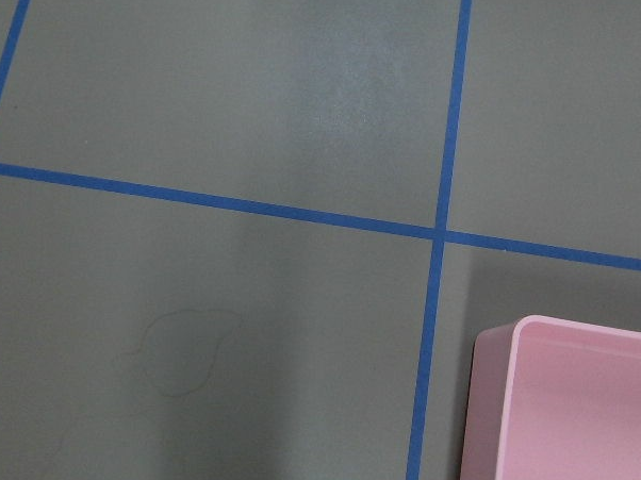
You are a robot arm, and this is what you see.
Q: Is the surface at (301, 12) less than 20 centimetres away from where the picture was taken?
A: No
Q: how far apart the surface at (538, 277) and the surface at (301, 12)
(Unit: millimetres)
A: Approximately 316 millimetres
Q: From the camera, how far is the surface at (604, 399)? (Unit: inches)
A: Approximately 15.6 inches
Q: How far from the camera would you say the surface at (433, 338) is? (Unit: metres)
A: Approximately 0.405 metres
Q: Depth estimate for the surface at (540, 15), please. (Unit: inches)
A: Approximately 17.9 inches
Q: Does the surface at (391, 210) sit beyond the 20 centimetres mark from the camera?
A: Yes
